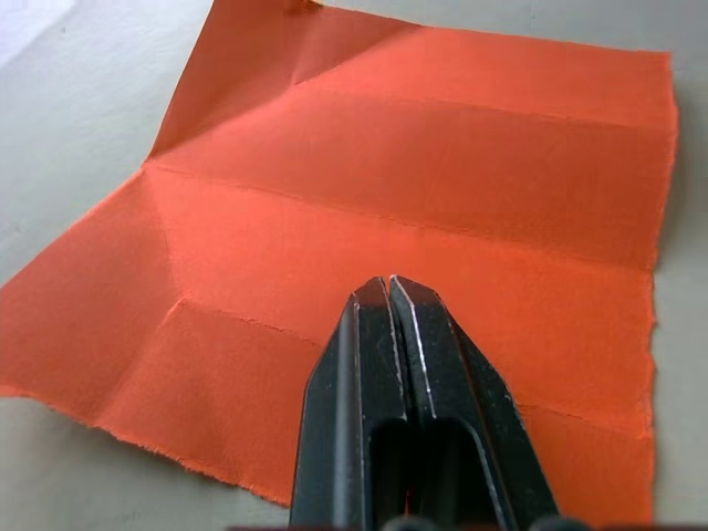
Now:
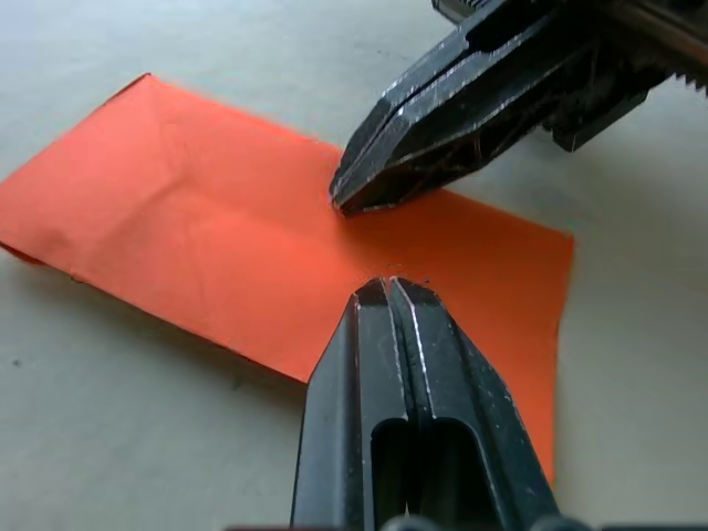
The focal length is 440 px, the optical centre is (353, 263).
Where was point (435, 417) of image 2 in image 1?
on the gripper
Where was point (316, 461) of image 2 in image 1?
on the gripper
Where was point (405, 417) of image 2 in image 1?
on the gripper
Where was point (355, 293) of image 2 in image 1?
on the gripper
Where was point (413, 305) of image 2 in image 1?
on the gripper
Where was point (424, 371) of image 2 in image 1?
on the gripper
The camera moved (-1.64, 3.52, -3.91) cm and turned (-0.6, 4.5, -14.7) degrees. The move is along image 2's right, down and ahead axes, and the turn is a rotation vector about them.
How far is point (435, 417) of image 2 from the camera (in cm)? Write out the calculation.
Match in image 1: it moves with the camera, so can't triangulate
Depth ≈ 5.8 cm
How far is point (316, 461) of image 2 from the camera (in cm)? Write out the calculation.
Match in image 1: it moves with the camera, so can't triangulate
Depth ≈ 5.5 cm
